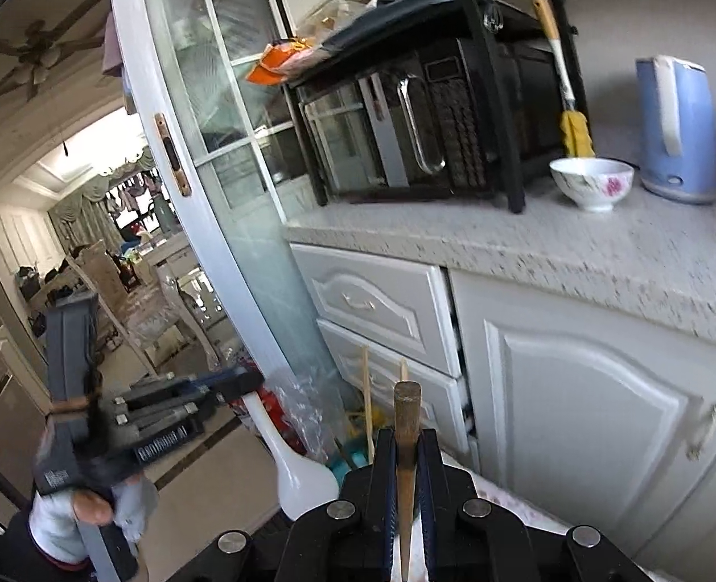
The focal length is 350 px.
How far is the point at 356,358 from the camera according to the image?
2.784 feet

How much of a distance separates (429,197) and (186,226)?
520 millimetres

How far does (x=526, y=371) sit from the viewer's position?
46.0 cm

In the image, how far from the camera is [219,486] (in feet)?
3.805

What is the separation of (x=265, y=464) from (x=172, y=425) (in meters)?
1.203

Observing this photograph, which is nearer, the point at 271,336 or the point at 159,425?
the point at 159,425

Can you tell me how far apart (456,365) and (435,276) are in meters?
0.178

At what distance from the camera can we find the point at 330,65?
1.895ft

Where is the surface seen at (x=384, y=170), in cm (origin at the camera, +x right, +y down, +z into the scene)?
(4.4, -22.7, 63.2)

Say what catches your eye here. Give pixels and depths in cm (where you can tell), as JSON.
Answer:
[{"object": "spoon", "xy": [304, 483], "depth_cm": 26.3}, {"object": "holder", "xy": [353, 460]}, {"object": "brown chopstick", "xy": [407, 460], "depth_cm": 10.8}]

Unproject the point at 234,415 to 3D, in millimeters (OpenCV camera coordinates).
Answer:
(-598, 566, 1517)

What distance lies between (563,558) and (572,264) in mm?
321

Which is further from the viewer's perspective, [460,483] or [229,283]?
[229,283]

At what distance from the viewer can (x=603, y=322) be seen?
31.6cm

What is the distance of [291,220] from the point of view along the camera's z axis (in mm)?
857

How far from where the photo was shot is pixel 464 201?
1.858 ft

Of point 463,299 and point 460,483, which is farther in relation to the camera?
point 463,299

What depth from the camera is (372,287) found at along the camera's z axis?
643 mm
